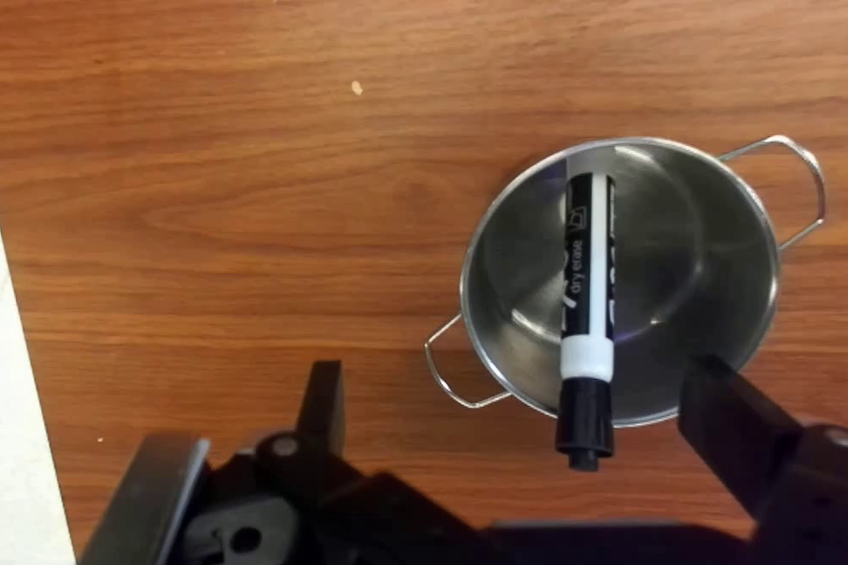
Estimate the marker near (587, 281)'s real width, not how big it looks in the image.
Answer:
1.6 centimeters
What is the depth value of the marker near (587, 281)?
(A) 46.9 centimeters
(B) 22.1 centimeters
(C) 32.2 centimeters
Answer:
B
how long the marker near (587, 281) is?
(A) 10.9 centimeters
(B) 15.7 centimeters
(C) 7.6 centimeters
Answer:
A
